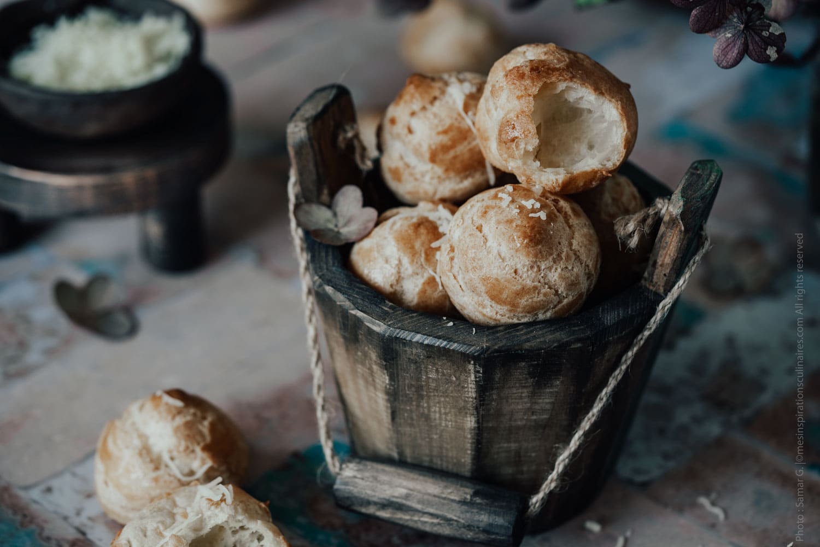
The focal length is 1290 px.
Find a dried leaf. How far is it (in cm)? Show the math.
Pixel: (96, 308)
Endpoints: (55, 284), (136, 331)
Span in the image = sqrt((136 - 55)**2 + (331 - 284)**2) = 94 px
Real span ~ 3.3 cm
Depth = focal length * real span / span in the image = 1290 * 3.3 / 94 = 45.3 cm
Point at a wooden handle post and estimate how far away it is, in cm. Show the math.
Pixel: (683, 226)
Endpoints: (655, 291), (711, 160)
Span in the image = sqrt((711 - 655)**2 + (291 - 160)**2) = 142 px
Real span ~ 3.7 cm
Depth = focal length * real span / span in the image = 1290 * 3.7 / 142 = 33.6 cm
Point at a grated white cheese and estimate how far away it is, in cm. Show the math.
Pixel: (101, 52)
Endpoints: (8, 64), (190, 41)
Span in the image = sqrt((190 - 8)**2 + (64 - 41)**2) = 183 px
Real span ~ 6.7 cm
Depth = focal length * real span / span in the image = 1290 * 6.7 / 183 = 47.2 cm
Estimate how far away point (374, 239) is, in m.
0.35
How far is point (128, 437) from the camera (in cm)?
36.6
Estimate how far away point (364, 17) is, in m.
0.68
